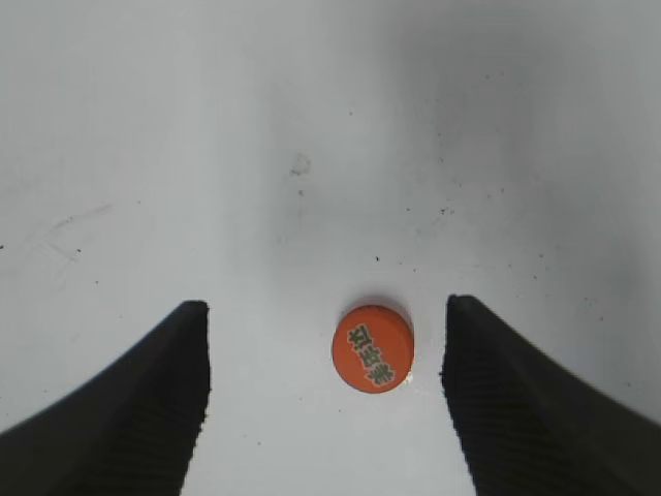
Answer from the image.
Prompt: Report fingertip-to-cap near (372, 348) range. Report lengths in cm. Format: JSON
Response: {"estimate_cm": 7.1}

